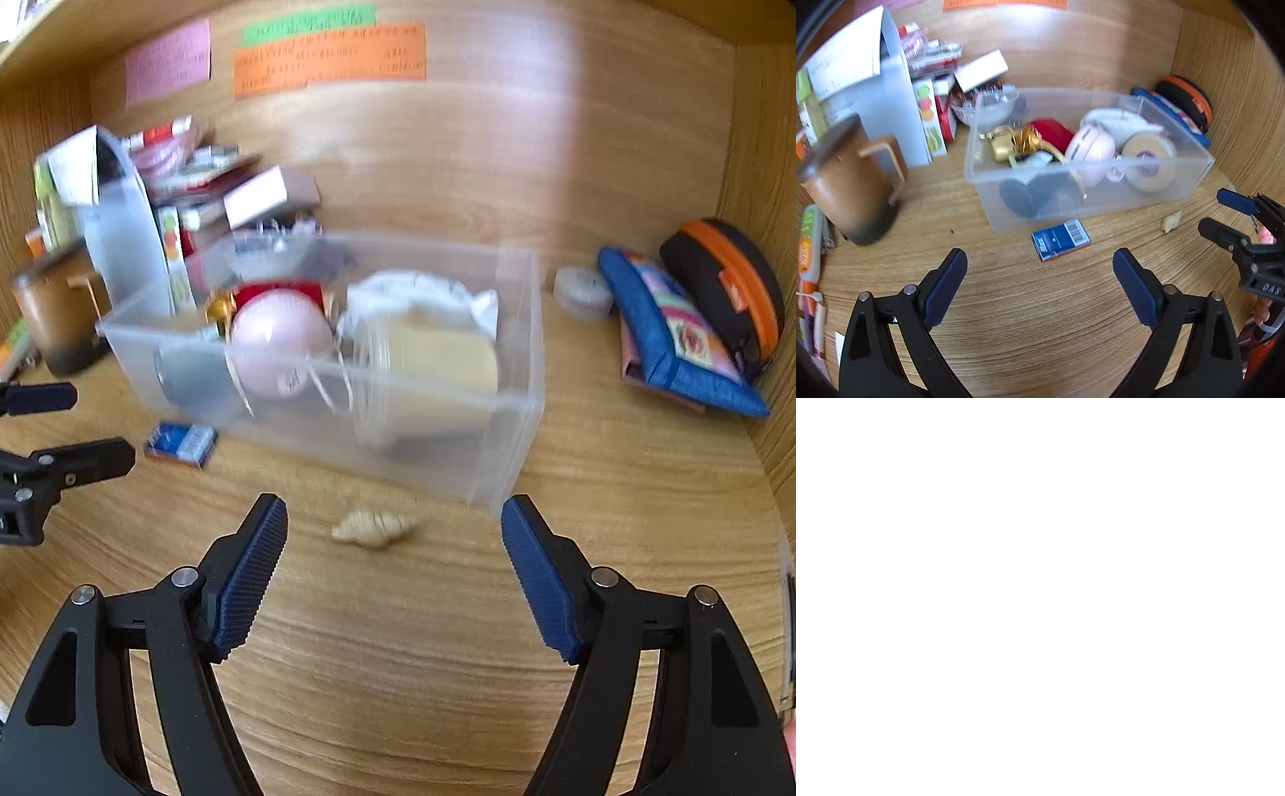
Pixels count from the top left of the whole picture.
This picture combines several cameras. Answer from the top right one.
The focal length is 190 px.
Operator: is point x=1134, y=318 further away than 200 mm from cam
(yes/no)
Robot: No.
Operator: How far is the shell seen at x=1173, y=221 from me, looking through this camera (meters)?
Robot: ~0.173 m.
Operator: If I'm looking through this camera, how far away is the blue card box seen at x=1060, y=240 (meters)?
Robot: ~0.159 m.
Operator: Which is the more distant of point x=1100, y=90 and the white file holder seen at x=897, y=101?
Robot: Point x=1100, y=90.
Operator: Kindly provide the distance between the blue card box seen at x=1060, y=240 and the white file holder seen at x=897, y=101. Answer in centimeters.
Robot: ~23.9 cm.
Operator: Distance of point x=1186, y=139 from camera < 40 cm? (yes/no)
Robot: Yes.
